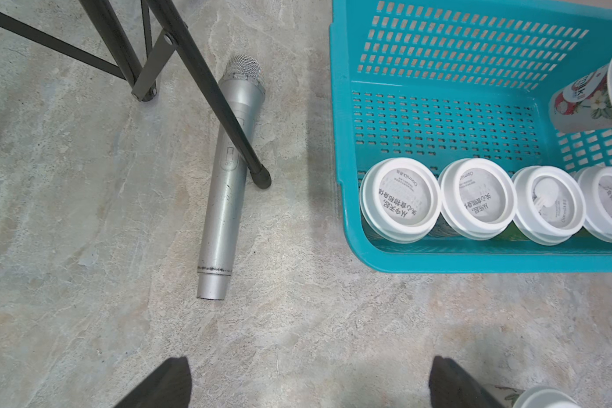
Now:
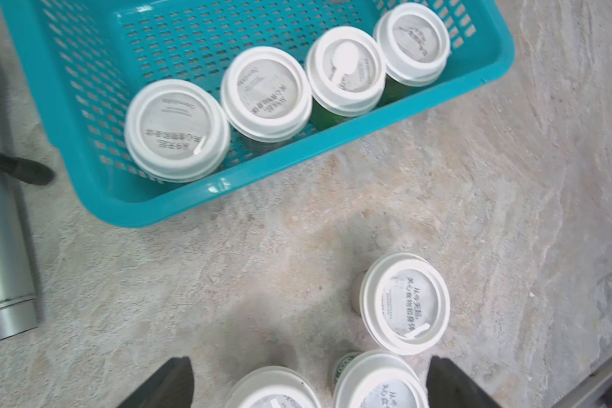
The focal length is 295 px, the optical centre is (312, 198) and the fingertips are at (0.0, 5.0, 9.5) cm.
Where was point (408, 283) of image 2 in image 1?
out of view
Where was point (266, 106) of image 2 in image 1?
[474, 207]
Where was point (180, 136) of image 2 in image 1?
[401, 204]
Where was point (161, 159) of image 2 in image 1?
[386, 217]
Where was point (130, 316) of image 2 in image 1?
[285, 324]
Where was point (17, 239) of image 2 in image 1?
[236, 224]
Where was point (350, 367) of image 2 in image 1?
out of view
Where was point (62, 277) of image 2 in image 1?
[248, 266]
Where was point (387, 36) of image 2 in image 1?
[591, 188]
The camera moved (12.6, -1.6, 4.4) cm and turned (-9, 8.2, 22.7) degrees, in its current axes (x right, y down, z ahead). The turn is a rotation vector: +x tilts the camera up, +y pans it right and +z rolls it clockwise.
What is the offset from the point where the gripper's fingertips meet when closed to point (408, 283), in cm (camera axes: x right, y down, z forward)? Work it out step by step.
Match in image 1: out of view, so can't triangulate
Depth: about 23.1 cm
Right of the camera: about 7.5 cm
Down from the camera: about 6.3 cm
From the fingertips = (right, down, depth) - fingertips = (7.5, 6.3, 23.1) - (0.0, 5.0, 9.5) = (7.5, 1.3, 13.6) cm
Between the fingers? no
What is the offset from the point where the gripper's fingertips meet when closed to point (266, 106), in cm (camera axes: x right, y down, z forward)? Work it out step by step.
Match in image 1: (474, 207)
Lens distortion: small
With the camera's turn undone = (474, 207) rotated by (9, -8.2, -22.7) degrees = (409, 110)
Parallax in x = 409 - 266 = 143 px
Pixels from centre = 409 - 312 = 97 px
Depth = (focal length * move right - pixels from centre * move ahead) / parallax = (295 * 12.6 - 97 * 4.4) / 143 = (3717 - 426.8) / 143 = 3290.2 / 143 = 23.0 cm
Right of the camera: about -3.6 cm
Down from the camera: about -6.7 cm
From the fingertips = (right, down, depth) - fingertips = (-3.6, -6.7, 23.0) - (0.0, 5.0, 9.5) = (-3.6, -11.7, 13.5) cm
Between the fingers? no
